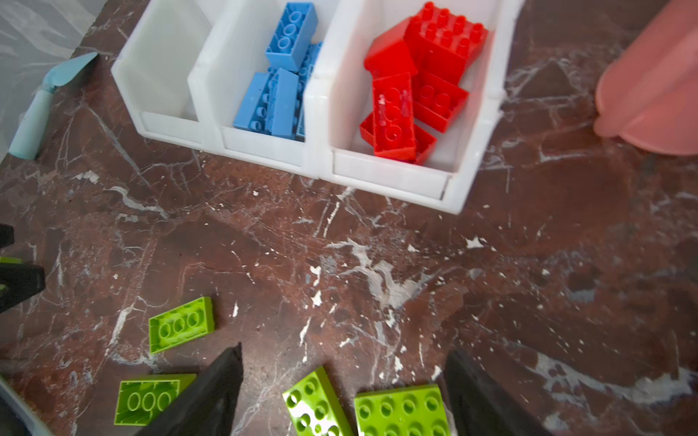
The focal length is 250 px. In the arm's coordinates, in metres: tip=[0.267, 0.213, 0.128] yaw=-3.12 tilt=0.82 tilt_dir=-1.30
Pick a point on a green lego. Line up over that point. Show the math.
Green lego: pixel (146, 394)
Spot straight below the gripper: (373, 331)
Error right in the picture: about -0.199 m
Error up in the picture: about -0.048 m
Picture right, in the arm's axes = (cos(yaw), sin(yaw)) = (cos(-3.12), sin(-3.12)) = (-1.000, -0.022)
Picture up, in the arm's axes = (-sin(yaw), cos(yaw)) = (0.022, -1.000)
Move = error right * picture right + error up * picture up = -0.199 * (-1.000, -0.022) + (-0.048) * (0.022, -1.000) = (0.198, 0.052) m
Target = tip + move = (0.267, 0.213) + (0.198, 0.052) = (0.465, 0.265) m
Length of the move = sqrt(0.198^2 + 0.052^2) = 0.205 m
Lined up before moving (within 0.02 m)? 0.205 >= 0.02, so no
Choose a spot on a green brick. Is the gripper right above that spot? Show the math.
Green brick: pixel (183, 324)
Spot straight below the gripper: (373, 331)
Error right in the picture: about -0.181 m
Error up in the picture: about 0.005 m
Picture right, in the arm's axes = (cos(yaw), sin(yaw)) = (cos(-3.12), sin(-3.12)) = (-1.000, -0.022)
Picture up, in the arm's axes = (-sin(yaw), cos(yaw)) = (0.022, -1.000)
Move = error right * picture right + error up * picture up = -0.181 * (-1.000, -0.022) + 0.005 * (0.022, -1.000) = (0.181, -0.001) m
Target = tip + move = (0.267, 0.213) + (0.181, -0.001) = (0.448, 0.212) m
Length of the move = sqrt(0.181^2 + (-0.001)^2) = 0.181 m
Lined up (within 0.02 m)? 0.181 >= 0.02, so no
